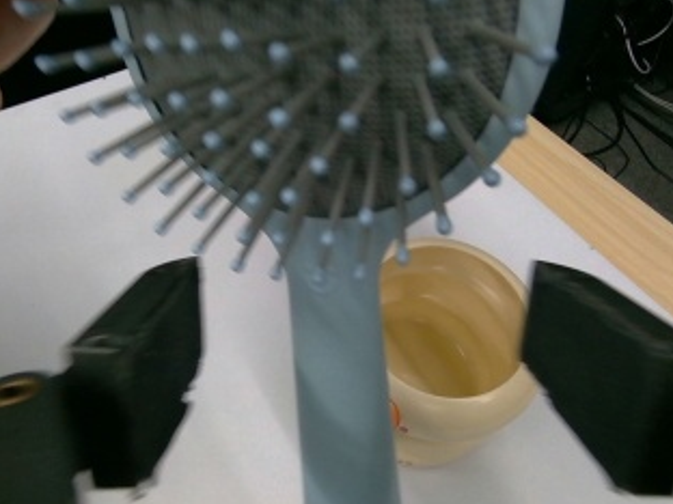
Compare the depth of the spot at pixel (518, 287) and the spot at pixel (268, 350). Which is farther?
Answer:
spot at pixel (268, 350)
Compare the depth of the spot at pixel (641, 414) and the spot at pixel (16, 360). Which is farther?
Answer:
spot at pixel (16, 360)
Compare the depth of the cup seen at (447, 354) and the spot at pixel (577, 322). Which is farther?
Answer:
cup seen at (447, 354)
